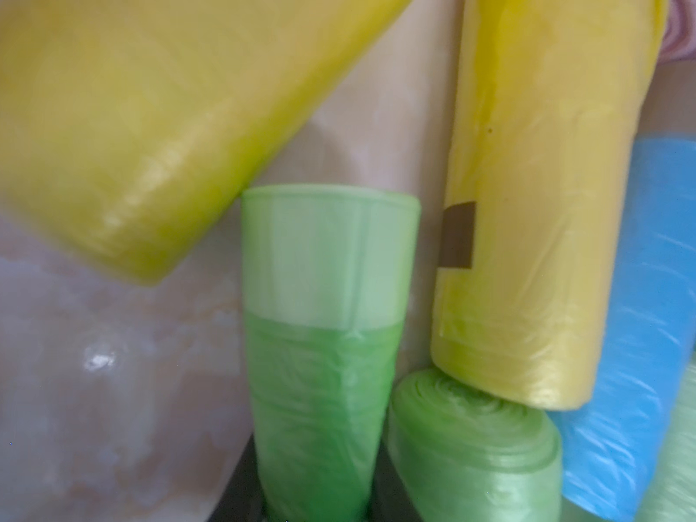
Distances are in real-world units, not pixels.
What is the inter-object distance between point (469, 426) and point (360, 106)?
0.312 ft

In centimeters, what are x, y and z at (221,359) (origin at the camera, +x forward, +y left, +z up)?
(8.8, 4.0, -2.9)

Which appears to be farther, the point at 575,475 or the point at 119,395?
the point at 575,475

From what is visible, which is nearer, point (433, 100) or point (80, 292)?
point (80, 292)

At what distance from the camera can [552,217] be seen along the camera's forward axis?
0.281 ft

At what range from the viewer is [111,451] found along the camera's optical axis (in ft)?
0.256

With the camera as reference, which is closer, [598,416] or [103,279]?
[103,279]

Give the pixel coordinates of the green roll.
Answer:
[312,339]

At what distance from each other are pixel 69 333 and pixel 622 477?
170mm

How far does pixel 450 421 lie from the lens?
0.281ft

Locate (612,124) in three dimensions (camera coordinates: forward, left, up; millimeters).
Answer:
(85, -68, 33)

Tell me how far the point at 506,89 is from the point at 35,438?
0.161 metres

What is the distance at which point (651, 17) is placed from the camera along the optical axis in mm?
83

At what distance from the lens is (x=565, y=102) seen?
0.278ft

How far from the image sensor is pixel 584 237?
86 millimetres

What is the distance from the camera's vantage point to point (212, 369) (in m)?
0.087

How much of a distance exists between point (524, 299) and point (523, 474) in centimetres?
4.1

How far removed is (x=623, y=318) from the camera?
105mm
